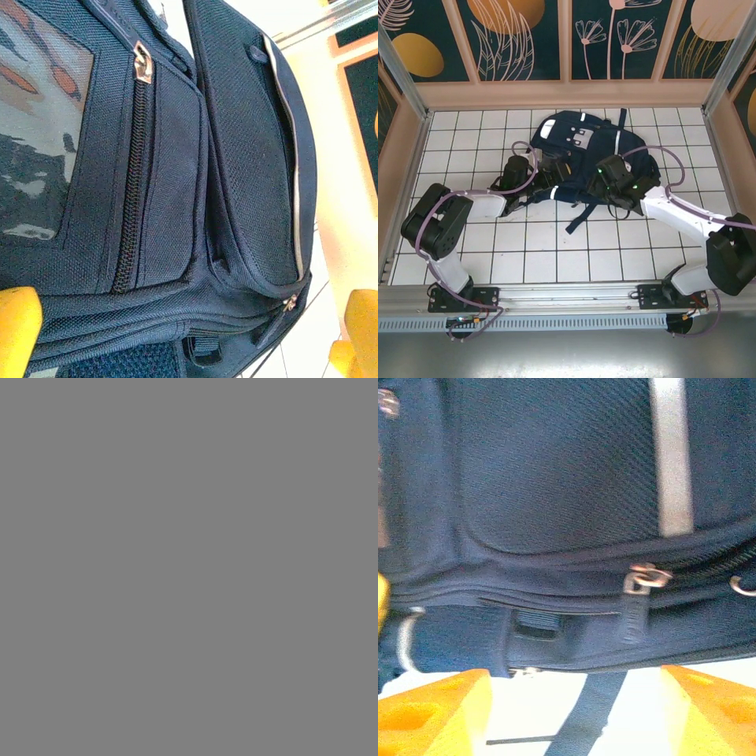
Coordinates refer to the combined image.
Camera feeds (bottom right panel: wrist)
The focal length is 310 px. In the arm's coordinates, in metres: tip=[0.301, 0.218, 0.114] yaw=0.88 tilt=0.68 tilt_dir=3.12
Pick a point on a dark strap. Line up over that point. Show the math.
Dark strap: pixel (587, 717)
Spot straight below the gripper: (630, 648)
Offset right in the picture ≈ -0.042 m
Offset up in the picture ≈ -0.054 m
Picture right, in the arm's axes = (cos(yaw), sin(yaw)) = (cos(0.88), sin(0.88)) = (0.637, 0.771)
Picture up, in the arm's axes = (-sin(yaw), cos(yaw)) = (-0.771, 0.637)
Move = offset right × picture right + offset up × picture up = -0.042 × (0.637, 0.771) + (-0.054) × (-0.771, 0.637) = (0.015, -0.067) m
Goal = tip + move = (0.301, 0.218) + (0.015, -0.067) = (0.316, 0.151) m
Length of the move = √(0.015² + (-0.067)²) = 0.069 m
Lined up before the move (within 0.02 m)? 0.069 ≥ 0.02, so no
